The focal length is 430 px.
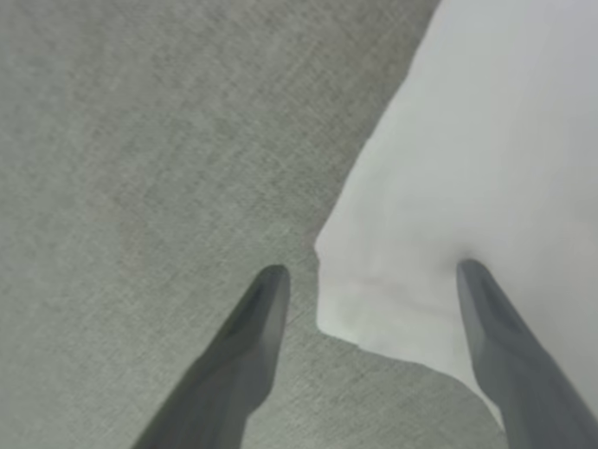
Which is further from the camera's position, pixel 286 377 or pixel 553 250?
pixel 286 377

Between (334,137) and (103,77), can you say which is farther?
(103,77)

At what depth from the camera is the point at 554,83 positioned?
0.278 ft

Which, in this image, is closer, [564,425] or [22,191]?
[564,425]

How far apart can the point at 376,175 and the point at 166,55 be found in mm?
64

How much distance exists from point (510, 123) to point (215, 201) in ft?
0.277

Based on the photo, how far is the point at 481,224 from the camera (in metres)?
0.103

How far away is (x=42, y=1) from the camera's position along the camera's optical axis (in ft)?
0.439

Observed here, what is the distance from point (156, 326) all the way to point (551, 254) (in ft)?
0.435

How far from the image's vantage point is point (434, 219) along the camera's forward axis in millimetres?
107

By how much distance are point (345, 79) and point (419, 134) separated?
2.2cm

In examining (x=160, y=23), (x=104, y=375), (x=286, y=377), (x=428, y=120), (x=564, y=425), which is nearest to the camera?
(x=564, y=425)

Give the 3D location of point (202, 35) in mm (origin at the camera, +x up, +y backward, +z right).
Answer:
(48, -116, -23)

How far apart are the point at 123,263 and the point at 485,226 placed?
0.389 feet

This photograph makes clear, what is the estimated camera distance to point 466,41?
9.0 centimetres

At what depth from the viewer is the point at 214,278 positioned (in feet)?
0.467

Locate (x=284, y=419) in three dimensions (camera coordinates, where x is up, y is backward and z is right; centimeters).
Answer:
(-7.1, -15.5, -0.5)

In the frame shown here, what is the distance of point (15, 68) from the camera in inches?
5.77

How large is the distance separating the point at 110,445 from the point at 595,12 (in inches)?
9.43

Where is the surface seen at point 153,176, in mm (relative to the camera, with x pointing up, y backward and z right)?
(14, -138, -42)

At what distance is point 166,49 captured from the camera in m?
0.122

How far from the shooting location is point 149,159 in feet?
0.447

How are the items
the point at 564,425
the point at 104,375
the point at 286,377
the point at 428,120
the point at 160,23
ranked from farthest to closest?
the point at 104,375, the point at 286,377, the point at 160,23, the point at 428,120, the point at 564,425
